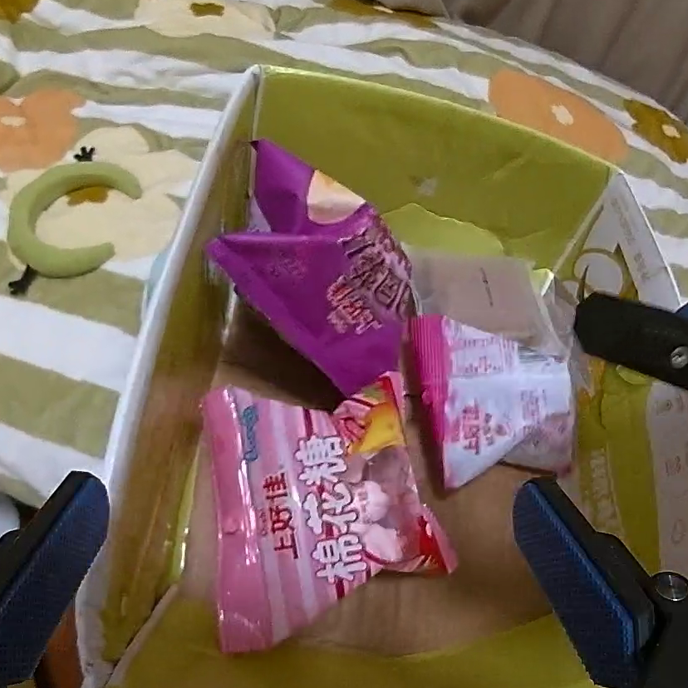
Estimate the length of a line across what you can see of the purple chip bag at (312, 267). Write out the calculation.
True size ≈ 7.6 cm
Endpoints: (263, 318), (372, 206)
Apparent size = √((372 − 263)² + (318 − 206)²) = 156 px
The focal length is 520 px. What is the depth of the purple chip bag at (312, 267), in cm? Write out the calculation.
Distance from the camera = focal length × true size ÷ apparent size = 520 × 7.6 ÷ 156 = 25.3 cm
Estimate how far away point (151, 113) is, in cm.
70.6
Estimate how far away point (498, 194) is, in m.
0.32
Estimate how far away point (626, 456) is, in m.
0.25
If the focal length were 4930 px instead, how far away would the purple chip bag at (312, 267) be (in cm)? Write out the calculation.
Distance from the camera = focal length × true size ÷ apparent size = 4930 × 7.6 ÷ 156 = 240.2 cm
